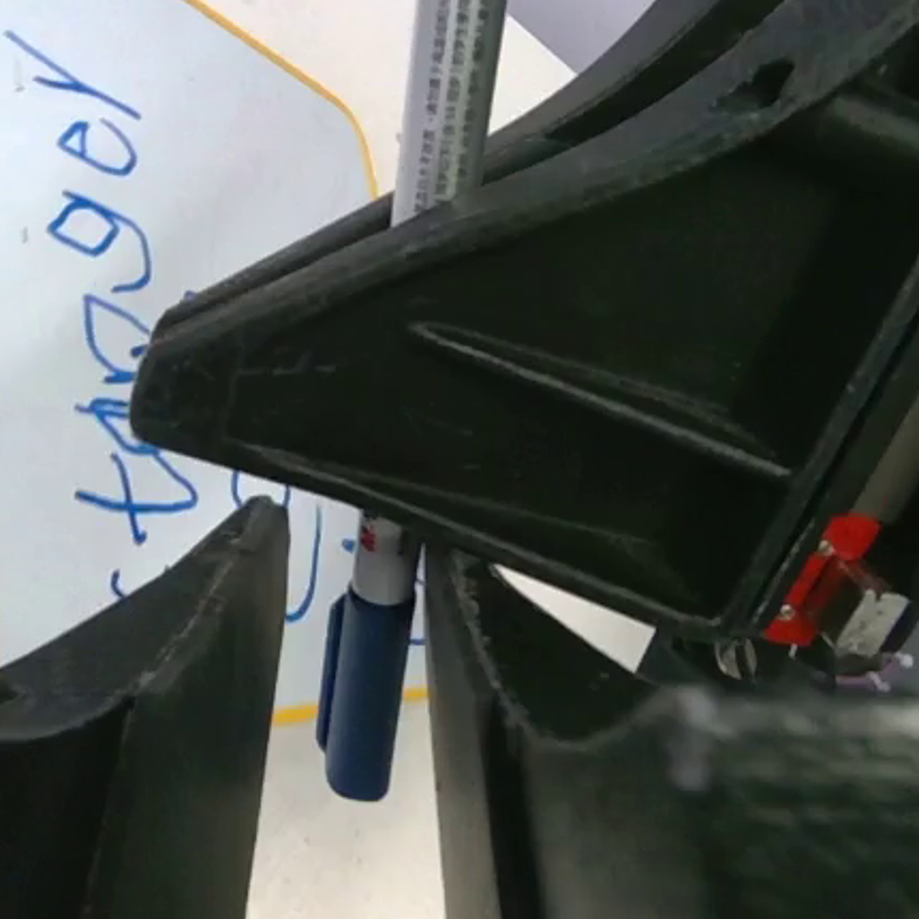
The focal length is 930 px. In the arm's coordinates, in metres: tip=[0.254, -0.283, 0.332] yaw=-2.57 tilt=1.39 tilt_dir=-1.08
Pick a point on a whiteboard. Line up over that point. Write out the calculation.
Whiteboard: pixel (187, 63)
Where the gripper would land: (350, 522)
Gap right in the image ≈ -0.020 m
Gap up in the image ≈ 0.298 m
Image right, in the arm's axes = (cos(yaw), sin(yaw)) = (cos(-2.57), sin(-2.57)) = (-0.841, -0.541)
Image up, in the arm's axes = (-sin(yaw), cos(yaw)) = (0.541, -0.841)
Move = gap right · image right + gap up · image up = -0.020 · (-0.841, -0.541) + 0.298 · (0.541, -0.841) = (0.178, -0.240) m
New position = tip + move = (0.254, -0.283) + (0.178, -0.240) = (0.432, -0.523) m
Length of the move = √(0.178² + (-0.240)²) = 0.299 m
Lined up to begin with (within 0.02 m)? 0.299 ≥ 0.02, so no
